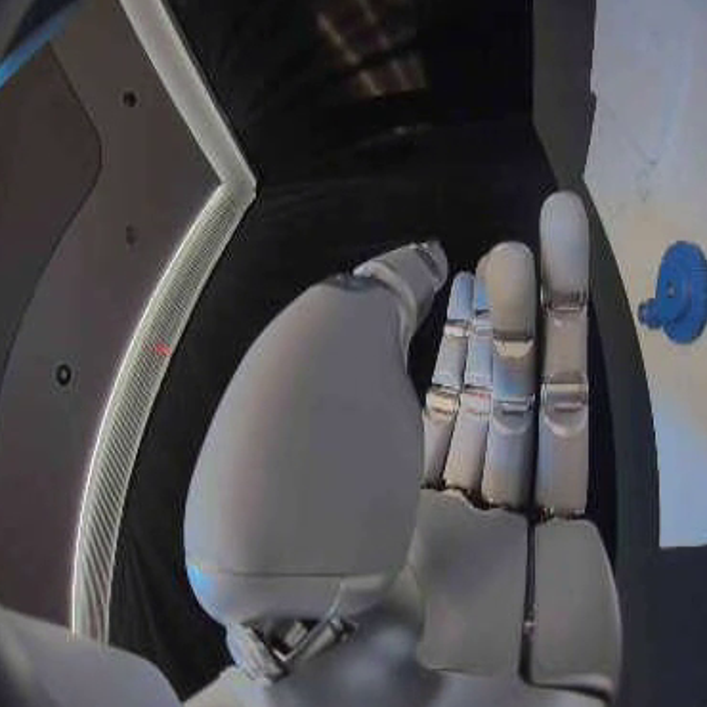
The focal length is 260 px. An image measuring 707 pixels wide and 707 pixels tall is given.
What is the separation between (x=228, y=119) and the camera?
1499 millimetres

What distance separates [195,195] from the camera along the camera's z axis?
1.55 meters

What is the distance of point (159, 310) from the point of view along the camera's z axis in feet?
4.66

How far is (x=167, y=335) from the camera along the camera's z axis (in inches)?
57.42

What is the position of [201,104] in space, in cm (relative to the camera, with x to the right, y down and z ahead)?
(-117.6, -142.1, 139.7)

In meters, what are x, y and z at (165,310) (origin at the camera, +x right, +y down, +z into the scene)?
(-1.225, -0.202, 1.444)

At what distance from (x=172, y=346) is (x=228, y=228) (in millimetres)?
759

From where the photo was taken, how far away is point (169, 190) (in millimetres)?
1421

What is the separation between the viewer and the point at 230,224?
1.70 m

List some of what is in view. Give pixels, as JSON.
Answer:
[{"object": "blue gear", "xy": [683, 289]}]

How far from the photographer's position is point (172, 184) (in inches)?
56.38

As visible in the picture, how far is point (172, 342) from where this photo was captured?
148.9 centimetres
